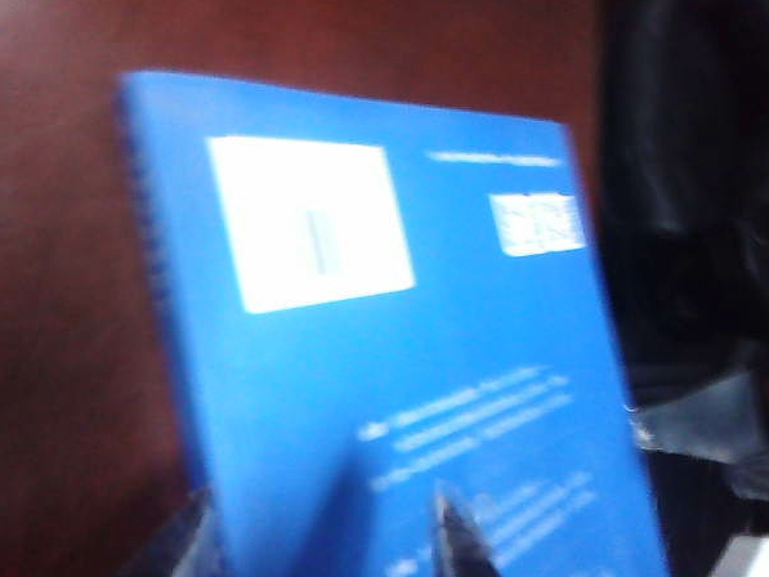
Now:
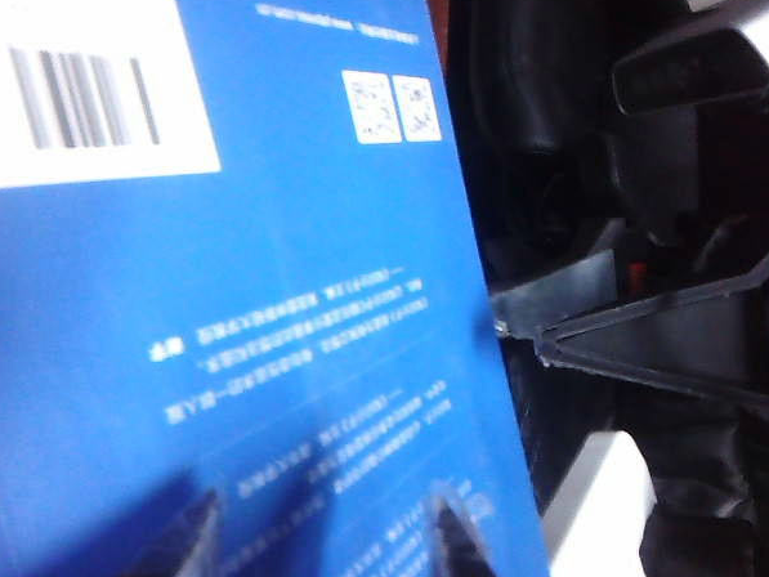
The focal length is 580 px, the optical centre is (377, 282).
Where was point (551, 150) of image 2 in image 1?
[680, 234]
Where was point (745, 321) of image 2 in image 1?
out of view
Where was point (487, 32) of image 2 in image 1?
[611, 121]
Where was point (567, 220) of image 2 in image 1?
[697, 305]
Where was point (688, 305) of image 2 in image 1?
out of view
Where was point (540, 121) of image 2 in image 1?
[667, 205]
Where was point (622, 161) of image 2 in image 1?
[759, 248]
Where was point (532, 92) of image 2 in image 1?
[658, 177]
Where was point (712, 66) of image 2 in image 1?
out of view
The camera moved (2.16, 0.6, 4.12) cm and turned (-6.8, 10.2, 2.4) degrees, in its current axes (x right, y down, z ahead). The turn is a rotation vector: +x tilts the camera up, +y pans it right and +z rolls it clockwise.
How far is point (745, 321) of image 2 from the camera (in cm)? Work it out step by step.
Same point in image 1: out of view, so can't triangulate
Estimated depth ≈ 17.3 cm
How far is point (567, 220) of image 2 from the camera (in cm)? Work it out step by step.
Same point in image 1: (697, 305)
Lens distortion: small
Corrected for the turn = (697, 305) rotated by (6.8, -10.2, -2.4) degrees = (573, 226)
Shift in x = 573 − 567 = 6 px, too small to triangulate
Estimated depth ≈ 97.0 cm
